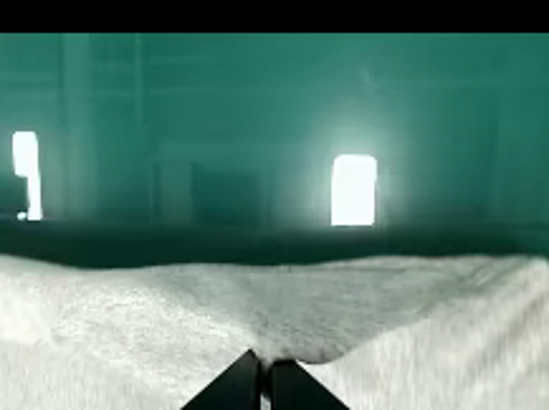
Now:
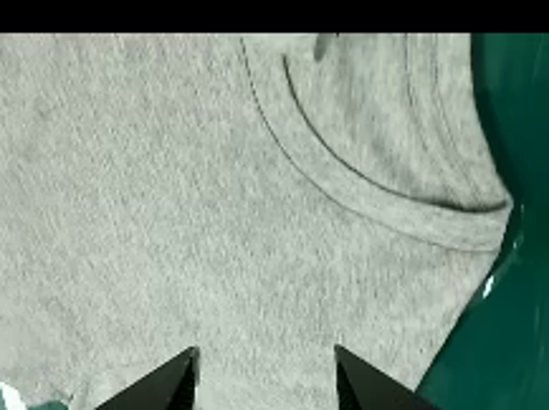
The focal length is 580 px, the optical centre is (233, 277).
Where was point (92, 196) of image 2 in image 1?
out of view
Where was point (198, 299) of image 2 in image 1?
out of view
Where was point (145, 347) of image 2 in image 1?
out of view
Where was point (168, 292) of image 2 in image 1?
out of view
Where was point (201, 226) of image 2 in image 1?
out of view
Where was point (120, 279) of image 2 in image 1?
out of view
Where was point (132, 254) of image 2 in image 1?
out of view
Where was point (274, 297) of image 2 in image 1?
out of view
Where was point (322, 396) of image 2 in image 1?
out of view
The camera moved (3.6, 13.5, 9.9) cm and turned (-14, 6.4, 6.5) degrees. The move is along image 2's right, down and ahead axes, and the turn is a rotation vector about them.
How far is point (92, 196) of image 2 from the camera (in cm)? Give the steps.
In image 1: out of view, so can't triangulate
Depth ≈ 29.8 cm
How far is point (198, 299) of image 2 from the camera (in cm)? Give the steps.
In image 1: out of view, so can't triangulate
Depth ≈ 30.4 cm
